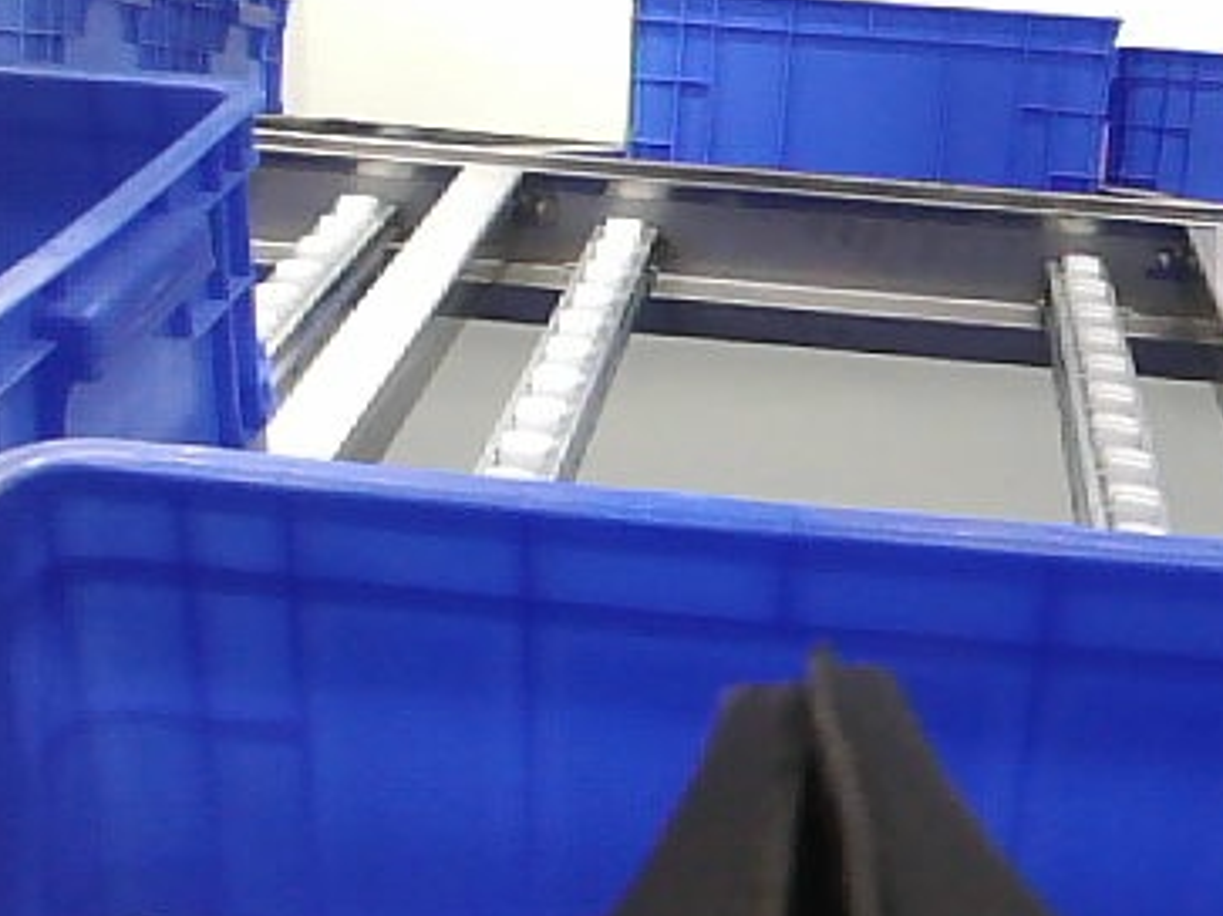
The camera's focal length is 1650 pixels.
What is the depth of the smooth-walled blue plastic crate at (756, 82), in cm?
136.8
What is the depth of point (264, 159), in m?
1.06
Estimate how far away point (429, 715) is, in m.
0.46
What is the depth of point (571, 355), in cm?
88.2
